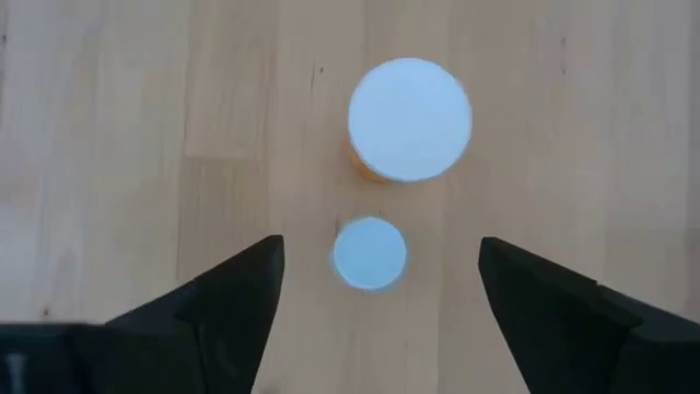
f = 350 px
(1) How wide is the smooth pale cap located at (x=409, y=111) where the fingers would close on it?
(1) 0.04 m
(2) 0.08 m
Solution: 1
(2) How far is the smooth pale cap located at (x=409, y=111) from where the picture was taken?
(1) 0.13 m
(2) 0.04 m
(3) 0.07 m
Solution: 1
